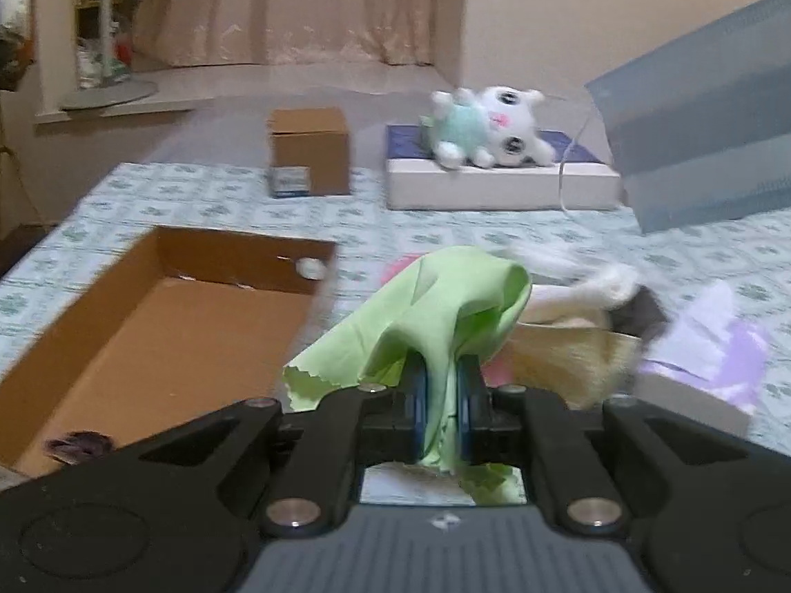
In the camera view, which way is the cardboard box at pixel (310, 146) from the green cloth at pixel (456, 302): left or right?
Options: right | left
left
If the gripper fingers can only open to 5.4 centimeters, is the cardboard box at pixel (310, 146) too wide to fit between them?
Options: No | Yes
Yes
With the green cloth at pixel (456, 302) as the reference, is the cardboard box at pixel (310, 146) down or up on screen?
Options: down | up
up
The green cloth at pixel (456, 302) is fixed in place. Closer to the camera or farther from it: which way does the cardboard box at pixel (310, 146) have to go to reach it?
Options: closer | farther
closer
